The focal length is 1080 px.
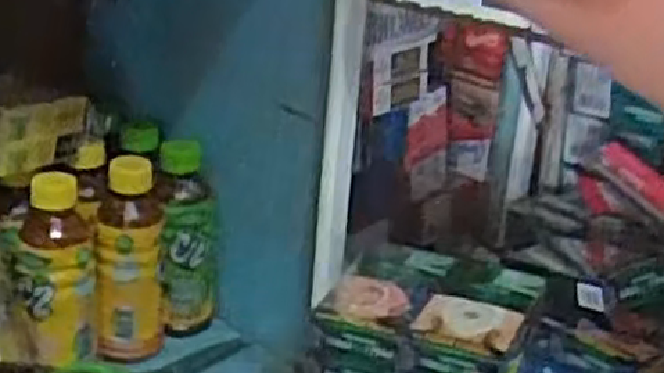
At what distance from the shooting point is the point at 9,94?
0.869 m

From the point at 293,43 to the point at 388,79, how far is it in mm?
86

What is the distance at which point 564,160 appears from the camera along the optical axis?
88.0 centimetres

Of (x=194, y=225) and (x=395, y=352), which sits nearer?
(x=395, y=352)

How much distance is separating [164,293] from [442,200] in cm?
24.2

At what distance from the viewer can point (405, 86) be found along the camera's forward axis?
31.19 inches

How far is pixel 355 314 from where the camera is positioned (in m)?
0.614

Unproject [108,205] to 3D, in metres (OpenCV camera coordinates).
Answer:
(-0.162, 0.014, 0.785)

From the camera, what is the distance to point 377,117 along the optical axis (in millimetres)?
797

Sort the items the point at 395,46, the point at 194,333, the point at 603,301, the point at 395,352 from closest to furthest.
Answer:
1. the point at 395,352
2. the point at 603,301
3. the point at 395,46
4. the point at 194,333

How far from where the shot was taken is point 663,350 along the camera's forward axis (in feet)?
2.088

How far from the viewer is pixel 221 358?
839 millimetres

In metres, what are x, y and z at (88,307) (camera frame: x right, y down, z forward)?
(-0.172, 0.085, 0.764)

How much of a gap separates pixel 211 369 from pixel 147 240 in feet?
0.372

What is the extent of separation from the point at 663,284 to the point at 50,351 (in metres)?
0.420

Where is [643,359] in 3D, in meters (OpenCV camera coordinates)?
(0.183, 0.102, 0.632)

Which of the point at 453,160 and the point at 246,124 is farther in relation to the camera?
the point at 453,160

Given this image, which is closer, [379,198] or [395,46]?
[395,46]

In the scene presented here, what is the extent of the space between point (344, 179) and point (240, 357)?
170mm

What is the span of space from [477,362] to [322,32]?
0.781 feet

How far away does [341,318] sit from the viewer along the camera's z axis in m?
0.612

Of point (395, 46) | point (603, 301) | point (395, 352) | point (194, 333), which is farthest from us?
point (194, 333)

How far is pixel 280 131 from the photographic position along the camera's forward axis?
78.1 centimetres
